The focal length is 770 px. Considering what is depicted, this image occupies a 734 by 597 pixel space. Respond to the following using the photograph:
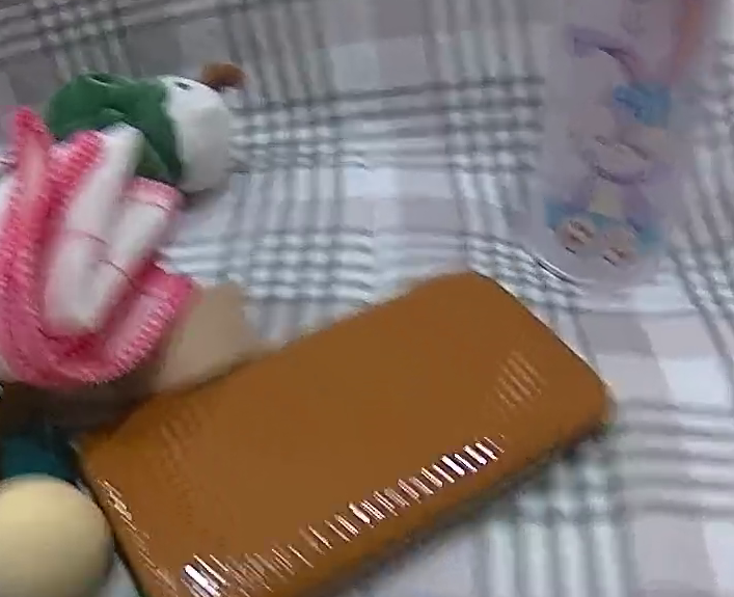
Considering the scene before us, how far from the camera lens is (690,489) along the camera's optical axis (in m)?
0.224

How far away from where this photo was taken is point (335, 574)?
0.187m

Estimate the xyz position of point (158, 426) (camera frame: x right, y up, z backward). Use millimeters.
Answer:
(-60, -36, -216)

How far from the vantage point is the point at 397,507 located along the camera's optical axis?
200mm

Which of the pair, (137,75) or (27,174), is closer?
(27,174)

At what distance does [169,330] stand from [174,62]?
20.4 centimetres

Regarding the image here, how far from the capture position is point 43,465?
0.664 feet

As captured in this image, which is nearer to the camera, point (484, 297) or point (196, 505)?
point (196, 505)

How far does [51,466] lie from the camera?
0.202 m

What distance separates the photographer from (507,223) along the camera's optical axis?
339mm

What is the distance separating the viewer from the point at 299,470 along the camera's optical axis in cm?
20.7

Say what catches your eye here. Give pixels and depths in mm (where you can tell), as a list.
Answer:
- towel (60,271): 185 mm
- brown case (341,448): 213 mm
- cream egg-shaped ball (38,541): 179 mm
- purple-lidded bottle (631,43): 242 mm
- green plush (154,120)

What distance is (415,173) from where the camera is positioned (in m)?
0.361

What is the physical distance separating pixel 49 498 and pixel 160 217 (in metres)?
0.087

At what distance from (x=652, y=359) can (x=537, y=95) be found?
14.6 cm

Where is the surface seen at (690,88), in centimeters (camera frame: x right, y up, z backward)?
(11.4, 7.8, -25.2)

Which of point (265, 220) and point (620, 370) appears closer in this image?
point (620, 370)

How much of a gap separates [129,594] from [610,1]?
0.237 metres
